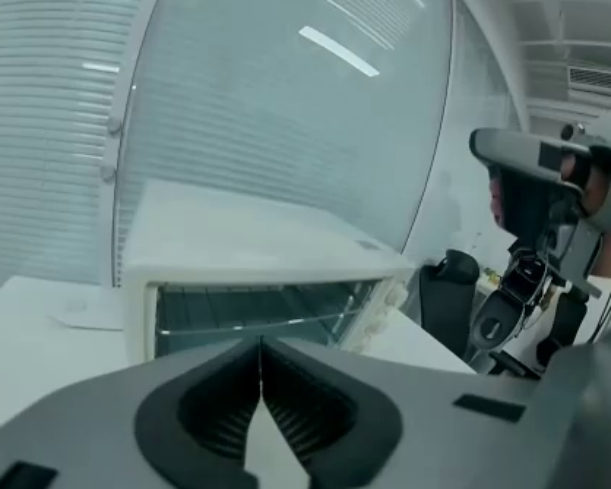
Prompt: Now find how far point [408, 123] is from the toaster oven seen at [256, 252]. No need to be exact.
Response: My estimate is 31 inches.

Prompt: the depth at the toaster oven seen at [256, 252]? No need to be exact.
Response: The toaster oven seen at [256, 252] sits about 8 inches away.

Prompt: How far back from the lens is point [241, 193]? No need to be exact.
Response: 20 inches, roughly.

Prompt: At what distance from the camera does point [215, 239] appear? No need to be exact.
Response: Depth: 8 inches.

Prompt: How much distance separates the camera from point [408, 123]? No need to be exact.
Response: It's about 28 inches away.

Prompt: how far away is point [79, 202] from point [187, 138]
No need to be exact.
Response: approx 11 inches

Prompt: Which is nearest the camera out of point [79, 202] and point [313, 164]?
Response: Point [79, 202] sits closer.

